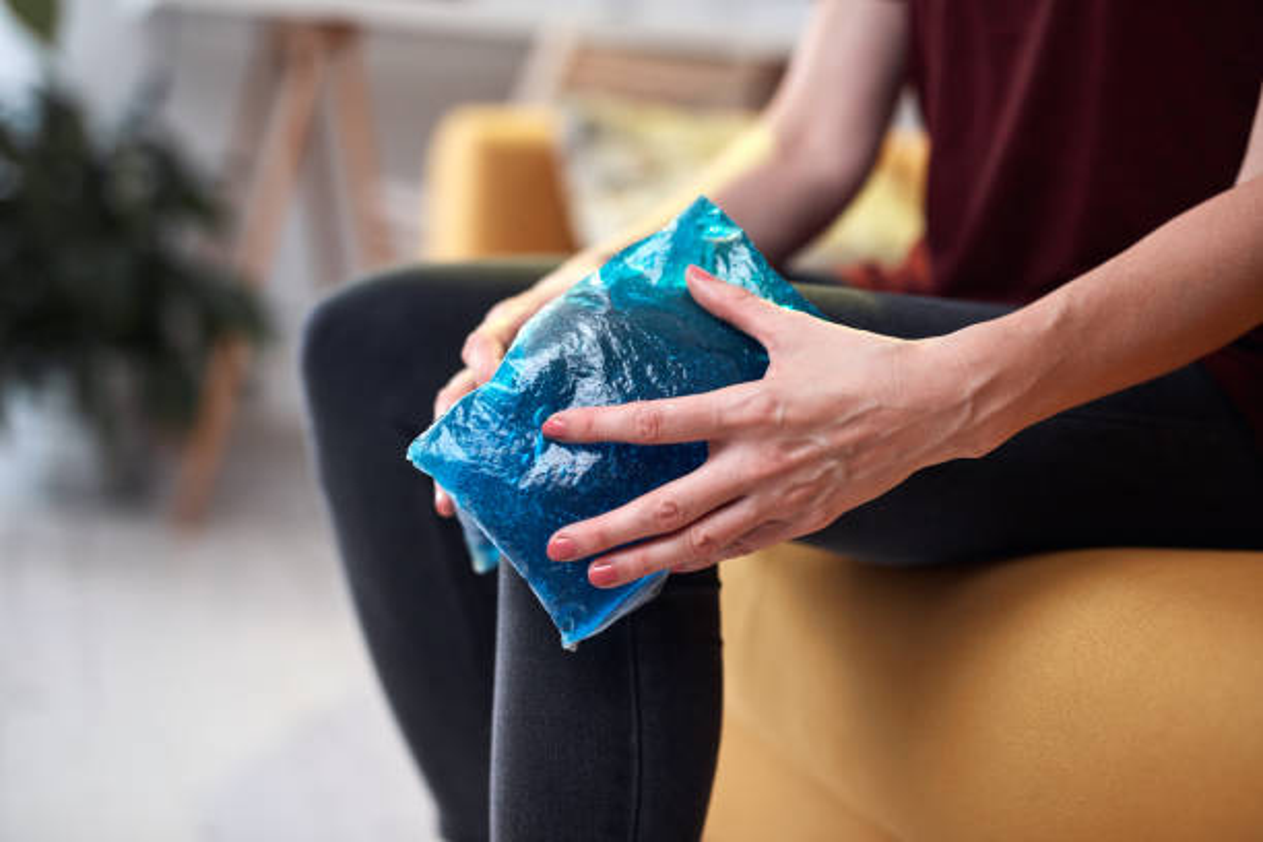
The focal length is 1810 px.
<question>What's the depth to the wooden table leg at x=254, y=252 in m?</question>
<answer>The depth of the wooden table leg at x=254, y=252 is 2.28 meters.</answer>
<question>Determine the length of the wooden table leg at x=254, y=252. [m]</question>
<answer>At its longest, the wooden table leg at x=254, y=252 measures roughly 0.63 meters.</answer>
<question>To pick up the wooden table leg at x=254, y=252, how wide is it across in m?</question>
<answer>The width across the wooden table leg at x=254, y=252 works out to 0.04 meters.</answer>
